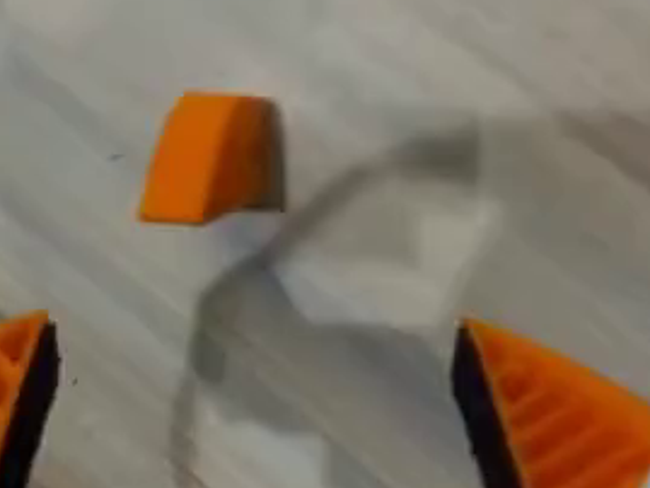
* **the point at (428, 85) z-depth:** 33 cm.
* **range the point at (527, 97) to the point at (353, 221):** 7 cm.
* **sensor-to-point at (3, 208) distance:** 35 cm.
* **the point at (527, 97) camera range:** 32 cm.
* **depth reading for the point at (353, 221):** 34 cm.
